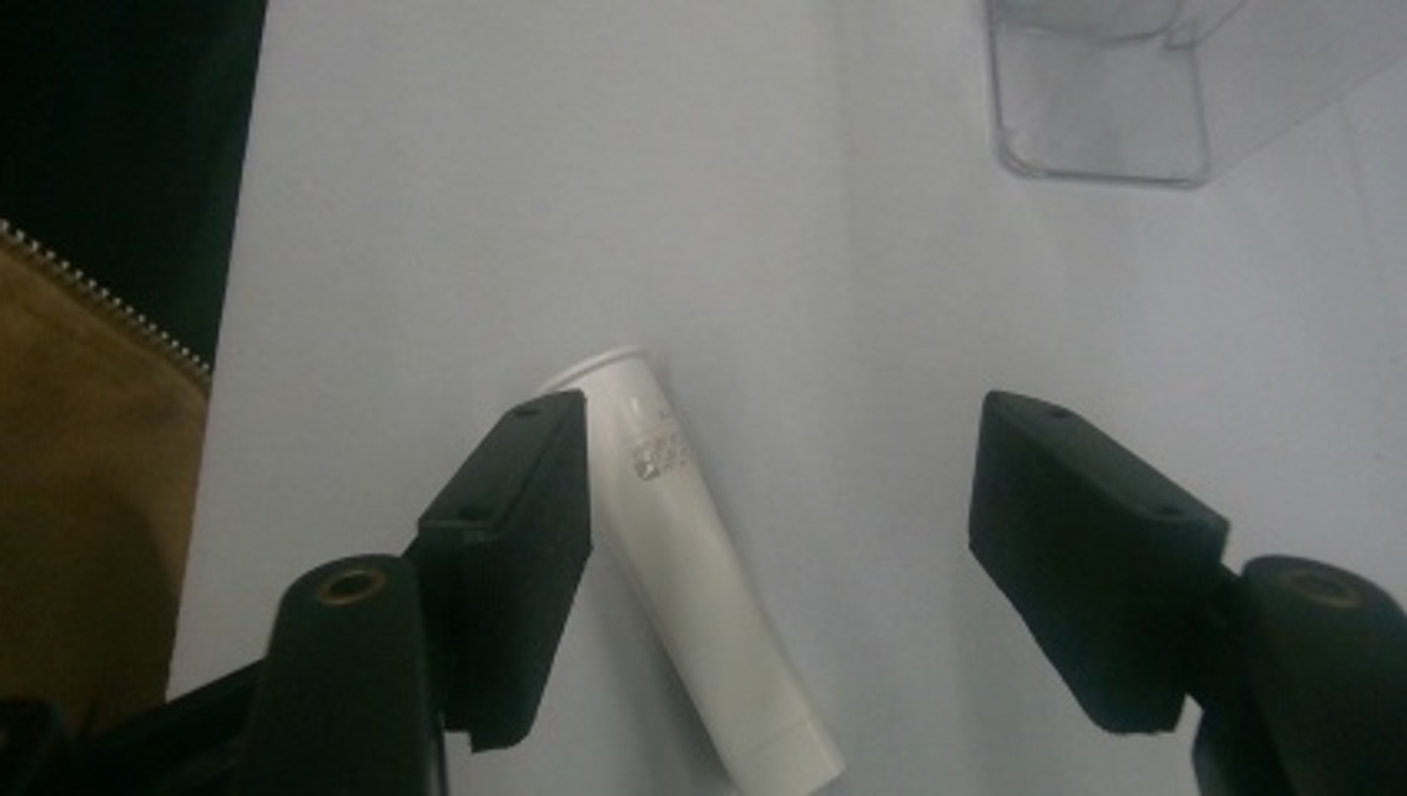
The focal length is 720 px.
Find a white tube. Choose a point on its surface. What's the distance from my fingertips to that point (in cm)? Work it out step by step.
Where the fingertips would meet: at (760, 439), depth ≈ 11.2 cm
White tube: at (662, 532), depth ≈ 12.9 cm
Forward = object depth - fingertip depth = 12.9 - 11.2 = 1.7 cm
Right of the fingertips ≈ -1.6 cm
Down from the fingertips ≈ 1.8 cm
Total distance = √(forward² + right² + down²) = √(1.7² + (-1.6)² + 1.8²) = 2.9 cm
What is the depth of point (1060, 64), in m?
0.190
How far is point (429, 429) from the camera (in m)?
0.153
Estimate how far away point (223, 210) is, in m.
0.196
